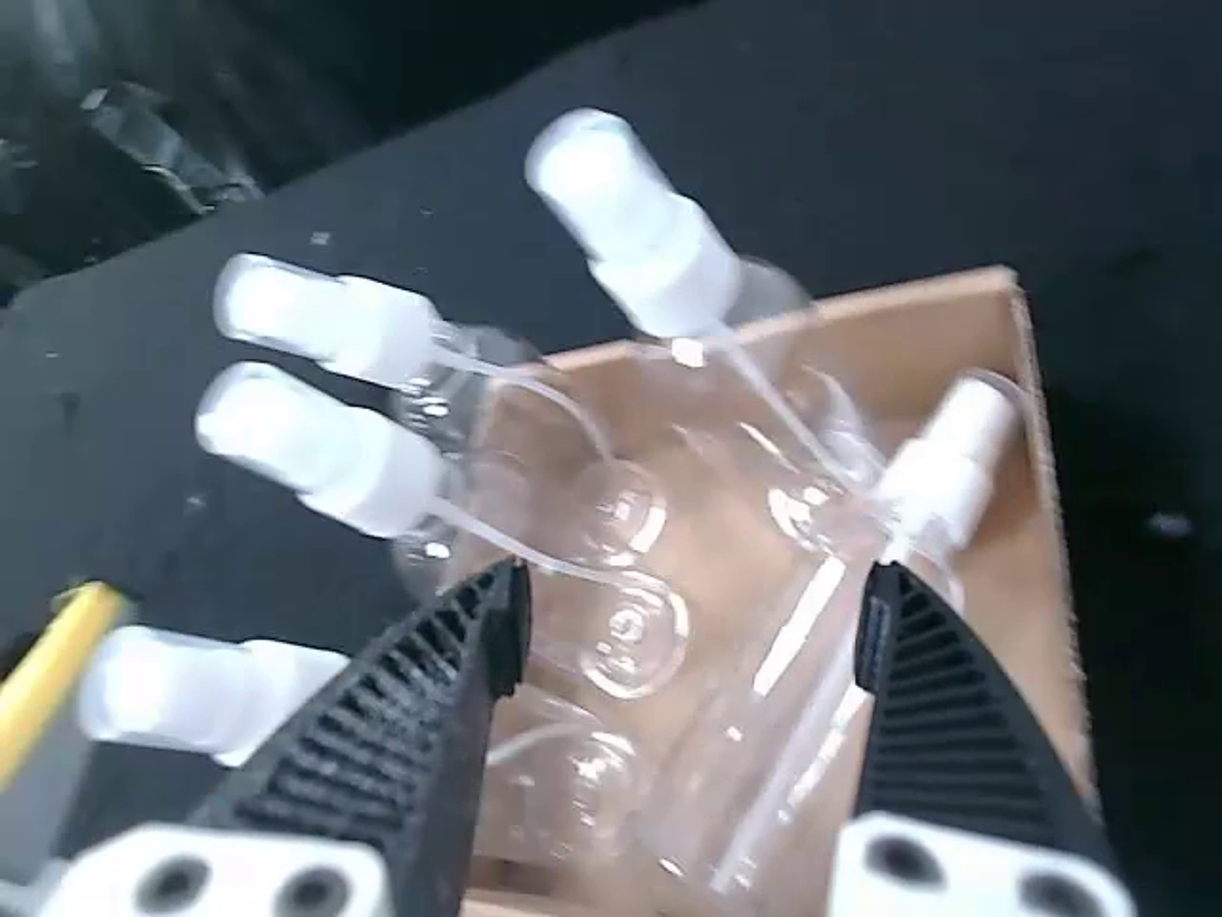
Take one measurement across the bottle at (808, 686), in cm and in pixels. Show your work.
Physical span ≈ 15.1 cm
Edge pixels: (680, 878), (1011, 384)
Span in the image = √((1011 - 680)² + (878 - 384)²) = 595 px
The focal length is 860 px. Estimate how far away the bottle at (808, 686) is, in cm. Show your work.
Depth = focal length × physical span / span in the image = 860 × 15.1 / 595 = 21.8 cm
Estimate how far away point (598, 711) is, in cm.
25.3
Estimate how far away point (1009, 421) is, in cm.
22.0
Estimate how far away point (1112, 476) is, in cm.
21.0
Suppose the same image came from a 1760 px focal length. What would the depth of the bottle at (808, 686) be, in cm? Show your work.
Depth = focal length × physical span / span in the image = 1760 × 15.1 / 595 = 44.7 cm
